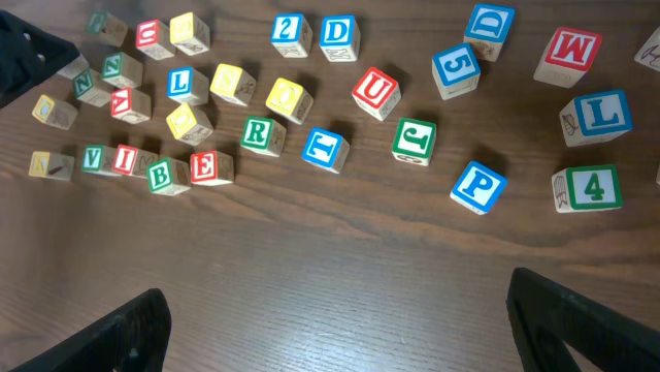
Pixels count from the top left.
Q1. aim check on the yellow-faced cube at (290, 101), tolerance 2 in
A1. yes

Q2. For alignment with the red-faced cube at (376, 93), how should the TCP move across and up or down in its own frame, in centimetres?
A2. 4.1 to the right, then 2.3 up

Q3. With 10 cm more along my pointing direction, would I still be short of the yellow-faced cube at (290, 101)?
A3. yes

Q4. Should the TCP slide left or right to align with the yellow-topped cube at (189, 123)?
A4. left

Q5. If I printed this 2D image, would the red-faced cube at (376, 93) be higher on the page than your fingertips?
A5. yes

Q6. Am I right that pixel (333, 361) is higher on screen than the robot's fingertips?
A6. no

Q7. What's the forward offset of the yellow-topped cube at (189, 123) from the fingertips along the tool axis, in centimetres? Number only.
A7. 26.3

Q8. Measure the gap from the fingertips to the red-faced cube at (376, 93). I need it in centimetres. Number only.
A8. 22.5

